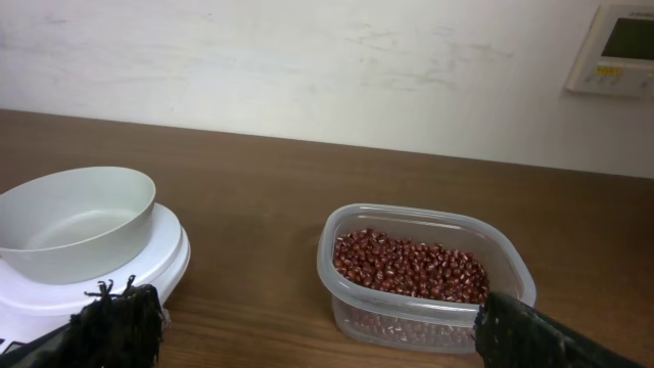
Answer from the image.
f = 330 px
Operator: Which way should you move, and how far in each direction, so you point directly at the scale at (39, 306)? Measure in inches.
Robot: 8.2 in to the left, then 4.3 in down.
Operator: gap between jaw tips and the bowl at (76, 223)? Measure in inches.
Robot: 12.5 in.
Operator: With 2 in more along my pointing direction, would I still be short of the scale at (39, 306)?
Robot: Yes.
